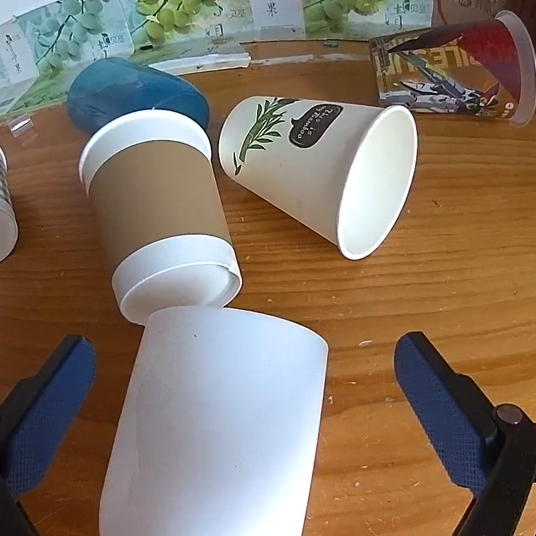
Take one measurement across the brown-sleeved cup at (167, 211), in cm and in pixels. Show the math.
Real span ≈ 5.3 cm
Opposite edges: (98, 228), (220, 199)
Span in pixels = √((220 - 98)² + (228 - 199)²) = 125 px
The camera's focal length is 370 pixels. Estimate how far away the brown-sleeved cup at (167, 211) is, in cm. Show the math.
Depth = focal length · real span / span in pixels = 370 · 5.3 / 125 = 15.7 cm
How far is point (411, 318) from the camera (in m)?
0.154
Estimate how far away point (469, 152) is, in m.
0.218
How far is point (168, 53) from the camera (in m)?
0.384
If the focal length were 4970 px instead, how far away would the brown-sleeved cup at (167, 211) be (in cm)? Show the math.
Depth = focal length · real span / span in pixels = 4970 · 5.3 / 125 = 210.7 cm
